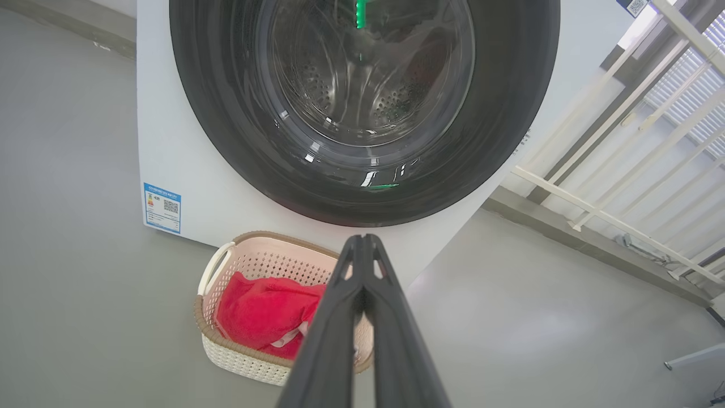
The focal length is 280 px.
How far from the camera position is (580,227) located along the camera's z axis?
1.642m

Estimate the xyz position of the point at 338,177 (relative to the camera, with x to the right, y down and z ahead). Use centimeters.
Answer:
(-3.8, -3.4, 45.6)

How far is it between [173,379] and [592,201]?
2.013m

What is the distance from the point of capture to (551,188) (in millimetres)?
1512

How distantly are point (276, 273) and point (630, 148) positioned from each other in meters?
1.777

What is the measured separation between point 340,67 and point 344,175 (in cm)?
16.6

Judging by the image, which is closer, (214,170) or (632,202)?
(214,170)

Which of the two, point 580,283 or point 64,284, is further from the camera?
point 580,283

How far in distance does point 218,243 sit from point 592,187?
6.106ft

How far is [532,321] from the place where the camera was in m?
0.862

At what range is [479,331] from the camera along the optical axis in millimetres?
727

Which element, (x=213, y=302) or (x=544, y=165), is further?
(x=544, y=165)

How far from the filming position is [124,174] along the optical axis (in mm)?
636

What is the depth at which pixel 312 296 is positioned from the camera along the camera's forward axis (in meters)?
0.441

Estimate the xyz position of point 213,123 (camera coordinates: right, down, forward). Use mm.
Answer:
(-210, -105, 389)

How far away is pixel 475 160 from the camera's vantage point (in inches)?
16.02

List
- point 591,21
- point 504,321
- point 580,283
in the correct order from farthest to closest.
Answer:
1. point 580,283
2. point 504,321
3. point 591,21

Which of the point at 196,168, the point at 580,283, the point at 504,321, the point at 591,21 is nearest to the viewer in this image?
the point at 591,21

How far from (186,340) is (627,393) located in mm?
1180

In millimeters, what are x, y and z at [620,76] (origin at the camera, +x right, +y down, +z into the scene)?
(1152, -544, 1180)

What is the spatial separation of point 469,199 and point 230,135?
0.404m

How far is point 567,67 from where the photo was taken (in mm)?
371

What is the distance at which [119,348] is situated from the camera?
0.388 meters
